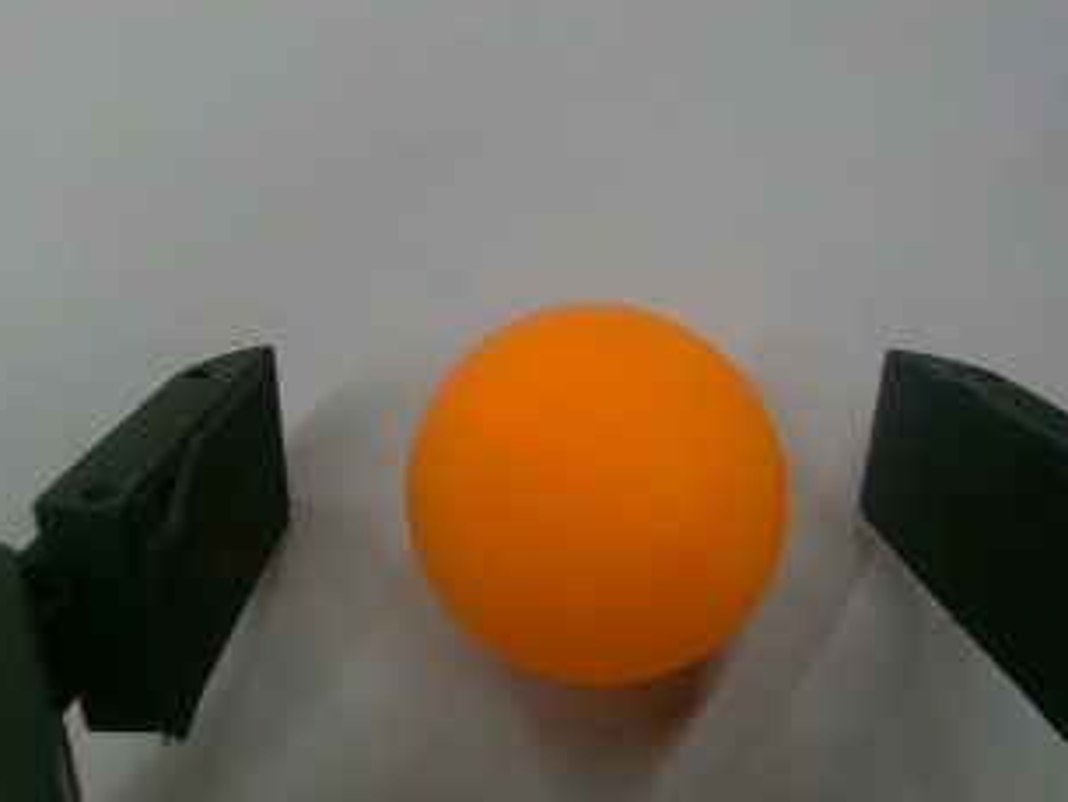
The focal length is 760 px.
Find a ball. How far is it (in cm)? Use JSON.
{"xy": [597, 492], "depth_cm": 6.8}
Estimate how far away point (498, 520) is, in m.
0.07
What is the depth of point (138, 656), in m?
0.06
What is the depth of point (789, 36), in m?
0.15
